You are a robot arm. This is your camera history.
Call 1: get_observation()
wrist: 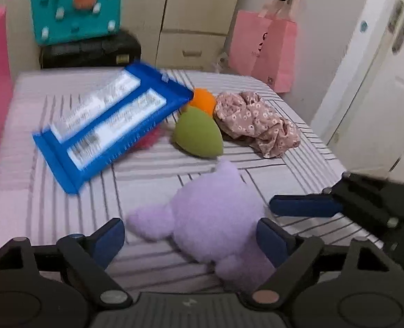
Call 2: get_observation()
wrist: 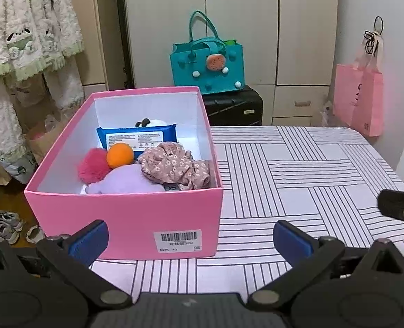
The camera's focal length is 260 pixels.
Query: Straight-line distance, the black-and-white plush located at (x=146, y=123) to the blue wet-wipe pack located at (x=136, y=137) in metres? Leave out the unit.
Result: 0.037
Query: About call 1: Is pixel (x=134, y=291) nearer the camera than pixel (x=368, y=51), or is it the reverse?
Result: pixel (x=134, y=291)
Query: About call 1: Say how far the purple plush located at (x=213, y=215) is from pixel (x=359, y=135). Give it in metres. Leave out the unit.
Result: 1.000
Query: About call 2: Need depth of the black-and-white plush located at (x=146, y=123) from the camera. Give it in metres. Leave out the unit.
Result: 0.418
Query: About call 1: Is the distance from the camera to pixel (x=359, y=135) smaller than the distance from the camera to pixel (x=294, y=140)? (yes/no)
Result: no
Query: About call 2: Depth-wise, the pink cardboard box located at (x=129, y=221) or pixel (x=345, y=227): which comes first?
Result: pink cardboard box located at (x=129, y=221)
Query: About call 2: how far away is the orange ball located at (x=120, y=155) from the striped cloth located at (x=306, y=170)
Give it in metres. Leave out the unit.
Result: 0.317
